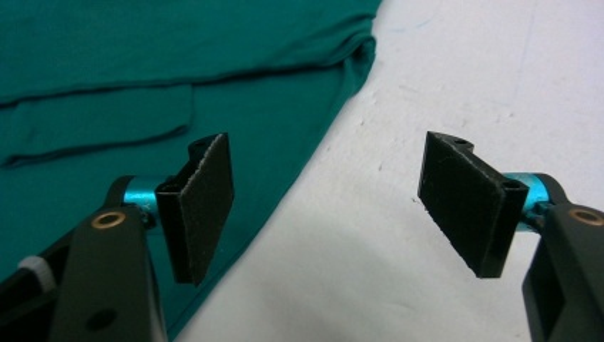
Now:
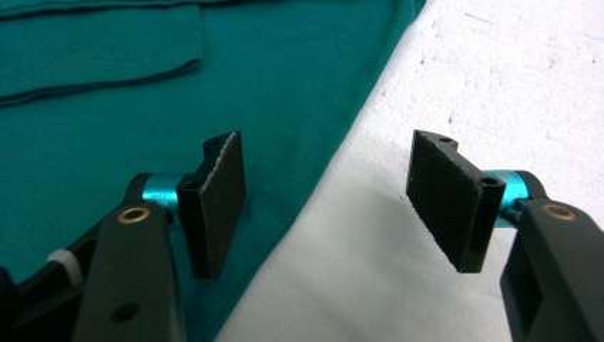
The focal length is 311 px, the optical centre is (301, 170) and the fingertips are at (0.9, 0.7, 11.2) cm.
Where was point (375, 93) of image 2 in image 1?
[321, 149]
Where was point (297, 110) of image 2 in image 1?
[257, 162]
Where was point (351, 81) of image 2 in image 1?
[302, 140]
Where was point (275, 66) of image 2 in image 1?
[245, 129]
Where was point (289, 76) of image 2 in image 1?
[255, 136]
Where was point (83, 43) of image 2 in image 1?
[100, 114]
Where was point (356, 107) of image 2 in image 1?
[304, 159]
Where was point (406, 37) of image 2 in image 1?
[350, 105]
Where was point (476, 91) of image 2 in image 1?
[402, 146]
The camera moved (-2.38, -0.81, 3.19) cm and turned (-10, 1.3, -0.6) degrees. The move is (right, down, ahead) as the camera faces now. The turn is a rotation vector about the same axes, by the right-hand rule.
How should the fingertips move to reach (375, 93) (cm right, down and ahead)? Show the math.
In image 1: (321, 149)
Lens distortion: small
Corrected for the turn = (321, 149) rotated by (10, -1.3, 0.6) degrees = (315, 93)
Disparity in x = 315 − 375 = -60 px
Pixels from centre = 315 − 301 = 14 px
Depth = (focal length × move right − pixels from centre × move ahead) / disparity = (311 × (-2.38) − 14 × 3.19) / (-60) = (-740.18 − 44.66) / (-60) = -784.84 / (-60) = 13.1 cm
Right of the camera = (x − centre x) × depth / focal length = (375 − 301) × 13.1 / 311 = 3.1 cm
Down from the camera = (y − centre y) × depth / focal length = (93 − 170) × 13.1 / 311 = -3.2 cm
Offset = (right, down, depth) − fingertips = (3.1, -3.2, 13.1) − (0.9, 0.7, 11.2) = (2.2, -3.9, 1.9) cm
Between the fingers? no
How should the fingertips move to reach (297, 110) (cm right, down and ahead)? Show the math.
In image 1: (257, 162)
Lens distortion: small
Corrected for the turn = (257, 162) rotated by (10, -1.3, 0.6) degrees = (249, 106)
Disparity in x = 249 − 297 = -48 px
Pixels from centre = 249 − 301 = -52 px
Depth = (focal length × move right − pixels from centre × move ahead) / disparity = (311 × (-2.38) − (-52) × 3.19) / (-48) = (-740.18 − (-165.88)) / (-48) = -574.3 / (-48) = 12.0 cm
Right of the camera = (x − centre x) × depth / focal length = (297 − 301) × 12.0 / 311 = -0.2 cm
Down from the camera = (y − centre y) × depth / focal length = (110 − 170) × 12.0 / 311 = -2.3 cm
Offset = (right, down, depth) − fingertips = (-0.2, -2.3, 12.0) − (0.9, 0.7, 11.2) = (-1.1, -3.0, 0.8) cm
Between the fingers? no
